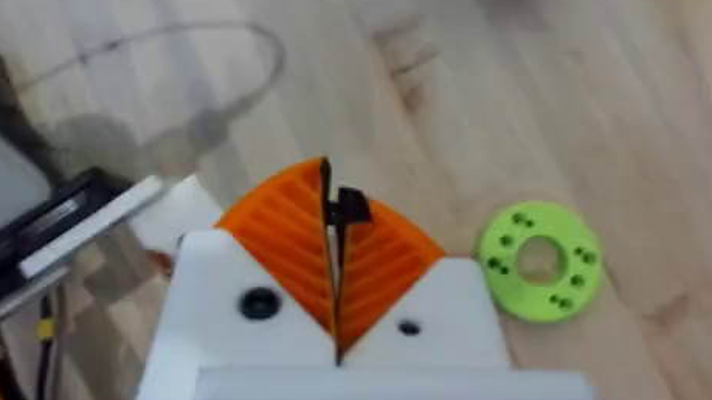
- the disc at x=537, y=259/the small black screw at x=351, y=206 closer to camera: the small black screw
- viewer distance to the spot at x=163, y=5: 45.4 cm
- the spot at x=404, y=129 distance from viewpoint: 45.1 cm
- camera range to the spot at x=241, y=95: 44.9 cm
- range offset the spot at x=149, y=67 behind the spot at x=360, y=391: 34.2 cm
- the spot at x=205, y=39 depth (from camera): 45.2 cm
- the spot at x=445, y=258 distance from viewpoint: 17.1 cm
